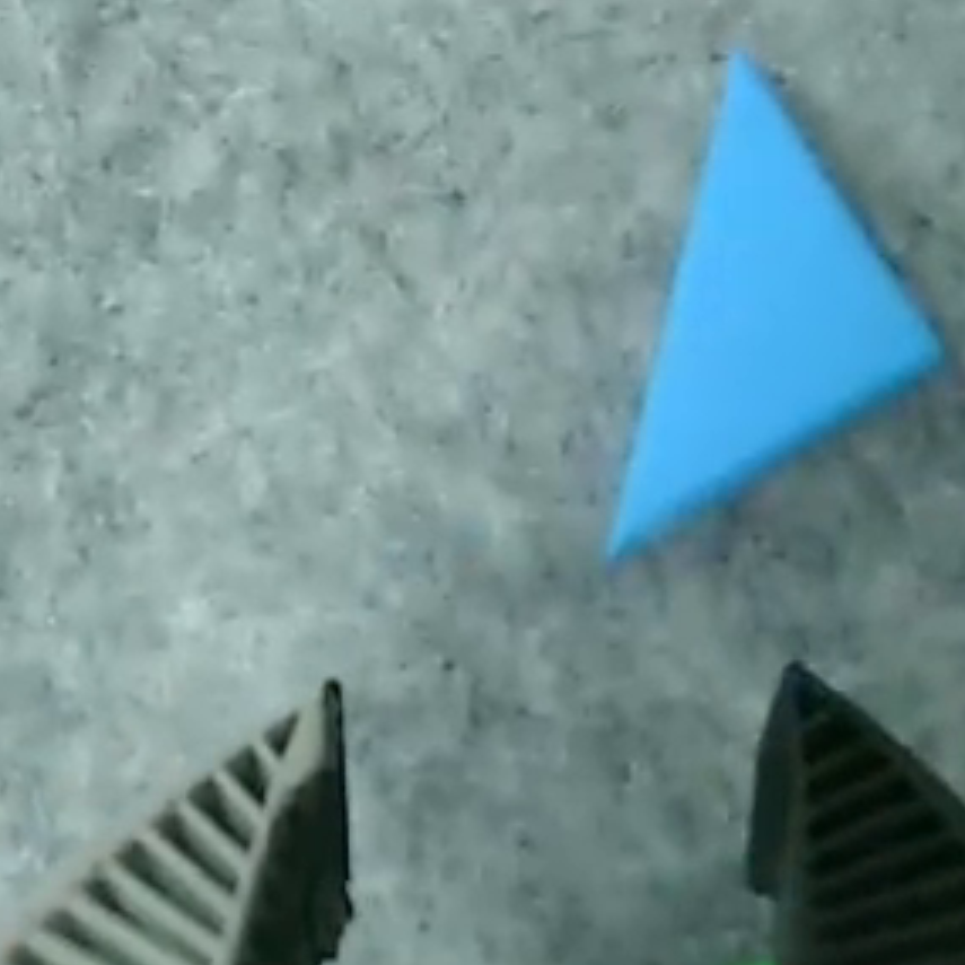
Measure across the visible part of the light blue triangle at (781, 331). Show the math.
Physical size ≈ 2.4 cm
Edges: (668, 303), (931, 370)
Size in pixels = sqrt((931 - 668)^2 + (370 - 303)^2) = 271 px
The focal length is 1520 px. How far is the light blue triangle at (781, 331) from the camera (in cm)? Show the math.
Depth = focal length * physical size / size in pixels = 1520 * 2.4 / 271 = 13.5 cm
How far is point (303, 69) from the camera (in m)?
0.155
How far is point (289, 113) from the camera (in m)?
0.155
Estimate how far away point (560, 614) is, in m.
0.143
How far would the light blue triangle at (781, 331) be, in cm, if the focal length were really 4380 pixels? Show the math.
Depth = focal length * physical size / size in pixels = 4380 * 2.4 / 271 = 38.8 cm
